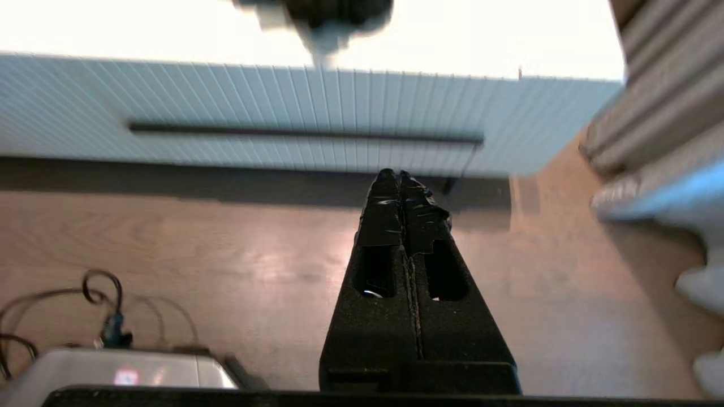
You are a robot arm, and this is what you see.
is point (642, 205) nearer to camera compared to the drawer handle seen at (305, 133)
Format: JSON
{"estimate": false}
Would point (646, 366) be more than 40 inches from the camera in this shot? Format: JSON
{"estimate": false}
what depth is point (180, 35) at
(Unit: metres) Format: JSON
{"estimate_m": 0.473}
